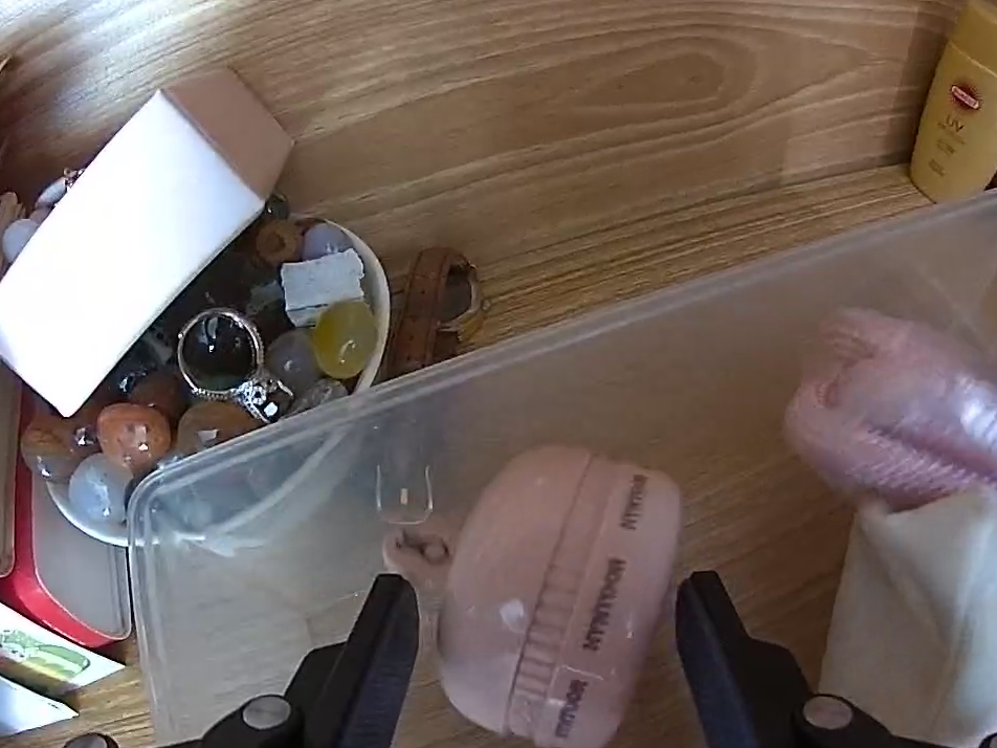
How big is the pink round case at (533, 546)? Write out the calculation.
Physical size ≈ 5.3 cm
Endpoints: (478, 723), (565, 447)
Apparent size = √((565 − 478)² + (723 − 447)²) = 289 px
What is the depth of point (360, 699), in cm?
8.2
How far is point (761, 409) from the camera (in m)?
0.173
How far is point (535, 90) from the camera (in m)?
0.190
